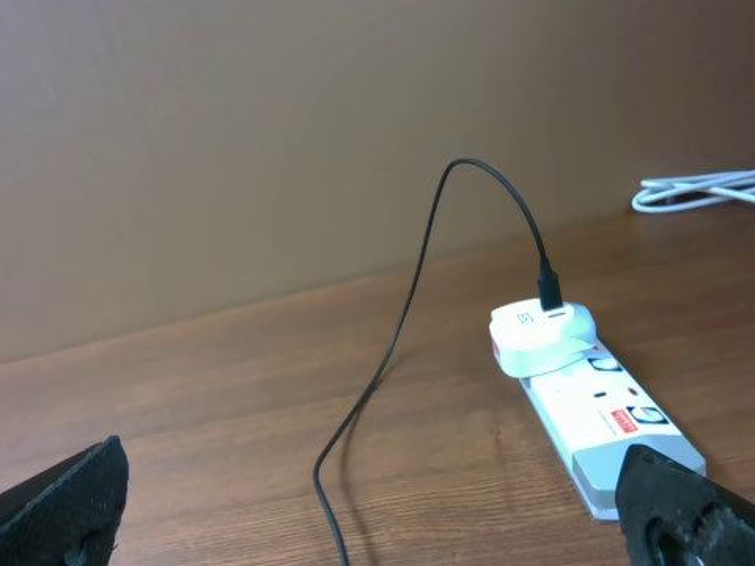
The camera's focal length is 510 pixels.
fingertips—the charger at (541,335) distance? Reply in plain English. Straight-line range from the fingertips to the charger at (541,335): 27.3 cm.
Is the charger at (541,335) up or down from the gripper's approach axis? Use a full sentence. To aim directly at the charger at (541,335), the end effector must shift, in its own frame, down.
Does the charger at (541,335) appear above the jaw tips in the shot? Yes.
